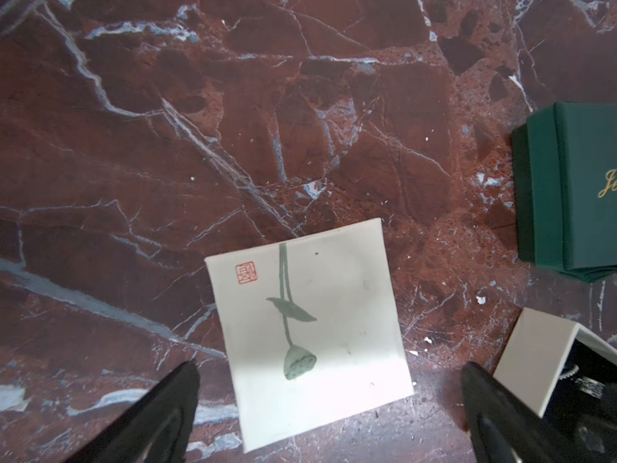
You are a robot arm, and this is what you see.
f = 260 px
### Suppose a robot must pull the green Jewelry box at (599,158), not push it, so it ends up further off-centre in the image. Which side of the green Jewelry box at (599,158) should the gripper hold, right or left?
right

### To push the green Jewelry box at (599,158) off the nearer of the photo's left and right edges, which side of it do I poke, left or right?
left

